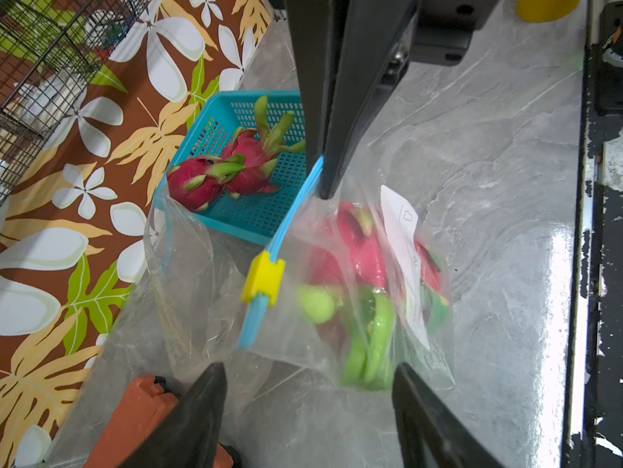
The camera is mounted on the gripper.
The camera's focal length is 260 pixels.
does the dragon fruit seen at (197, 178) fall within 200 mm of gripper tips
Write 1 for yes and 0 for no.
0
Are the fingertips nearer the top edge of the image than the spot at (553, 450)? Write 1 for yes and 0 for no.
1
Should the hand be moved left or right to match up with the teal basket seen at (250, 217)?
Left
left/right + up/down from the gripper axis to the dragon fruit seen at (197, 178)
177 mm left, 31 mm down
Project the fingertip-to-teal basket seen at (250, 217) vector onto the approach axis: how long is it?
417 mm
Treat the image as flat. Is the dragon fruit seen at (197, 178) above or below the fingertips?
Above
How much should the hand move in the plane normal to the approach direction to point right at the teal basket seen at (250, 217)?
114 mm left, 124 mm down
